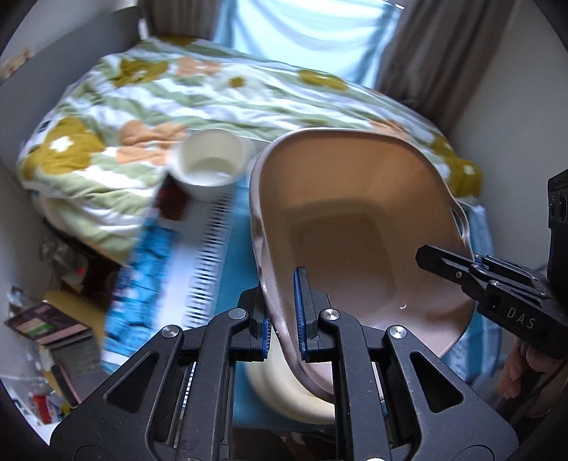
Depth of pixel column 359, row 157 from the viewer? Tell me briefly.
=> Roughly 5.8 inches from the viewpoint.
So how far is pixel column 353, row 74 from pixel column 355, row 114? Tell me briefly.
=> I get 26.5 inches.
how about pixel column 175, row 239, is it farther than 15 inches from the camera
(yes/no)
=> No
